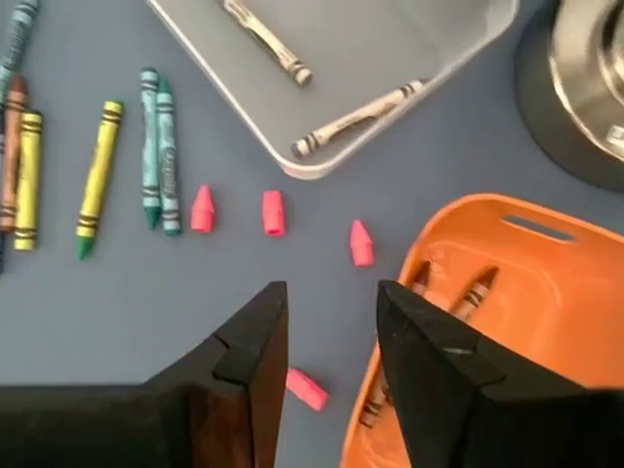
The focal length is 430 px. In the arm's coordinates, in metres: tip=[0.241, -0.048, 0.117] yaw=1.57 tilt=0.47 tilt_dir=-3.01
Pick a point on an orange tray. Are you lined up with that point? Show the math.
Orange tray: at (555, 293)
Spot straight below the gripper: (329, 289)
Gap right in the picture: about 0.120 m
Gap up in the picture: about -0.001 m
Picture right, in the arm's axes = (cos(yaw), sin(yaw)) = (cos(1.57), sin(1.57)) = (0.001, 1.000)
Picture up, in the arm's axes = (-sin(yaw), cos(yaw)) = (-1.000, 0.001)
Move = gap right * picture right + gap up * picture up = 0.120 * (0.001, 1.000) + (-0.001) * (-1.000, 0.001) = (0.001, 0.120) m
Goal = tip + move = (0.241, -0.048) + (0.001, 0.120) = (0.242, 0.072) m
Length of the move = sqrt(0.001^2 + 0.120^2) = 0.120 m
Lined up (within 0.02 m)? 0.120 >= 0.02, so no
